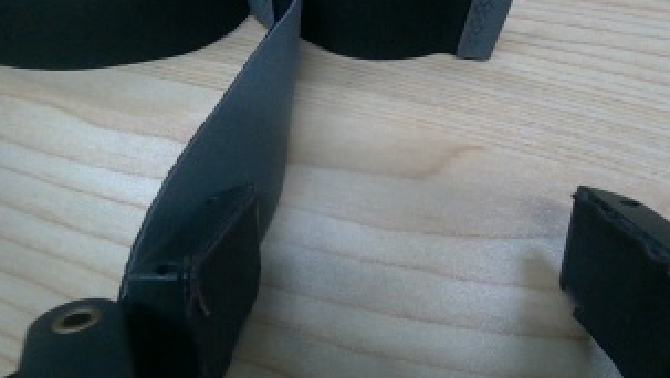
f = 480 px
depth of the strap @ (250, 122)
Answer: 0.089 meters
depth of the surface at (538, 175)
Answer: 0.118 meters
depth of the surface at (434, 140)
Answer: 0.125 meters
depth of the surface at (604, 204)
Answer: 0.080 meters
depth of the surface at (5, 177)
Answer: 0.126 meters
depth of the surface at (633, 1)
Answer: 0.148 meters
